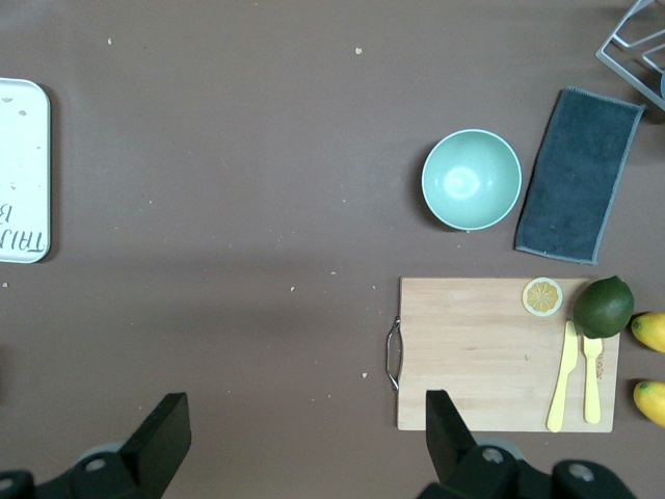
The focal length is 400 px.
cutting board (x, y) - (468, 359)
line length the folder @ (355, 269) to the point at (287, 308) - folder not found
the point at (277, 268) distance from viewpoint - 604 millimeters
